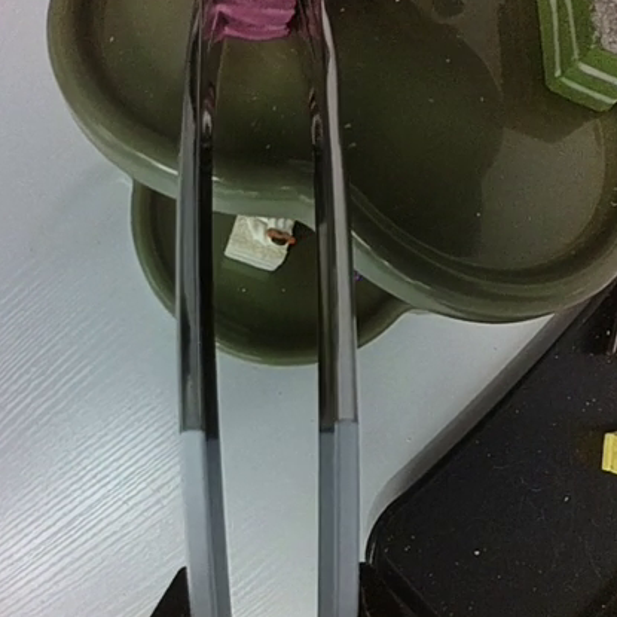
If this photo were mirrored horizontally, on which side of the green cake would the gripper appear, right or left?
Right.

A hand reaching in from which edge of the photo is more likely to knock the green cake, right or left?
Right.

